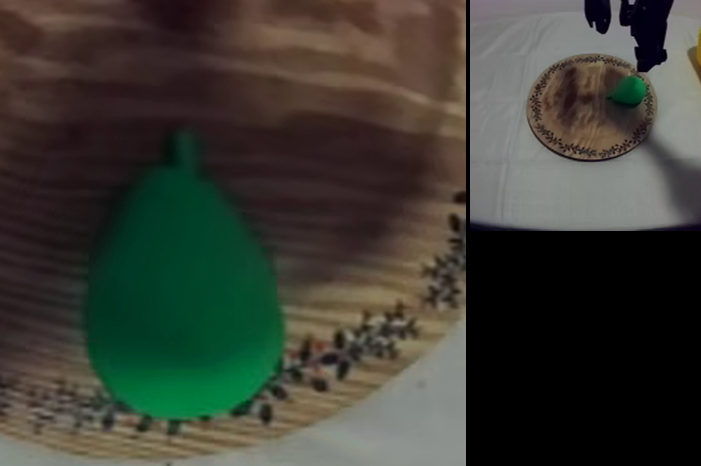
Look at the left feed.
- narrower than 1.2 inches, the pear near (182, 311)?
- nope
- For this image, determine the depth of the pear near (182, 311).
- 21.3 centimetres
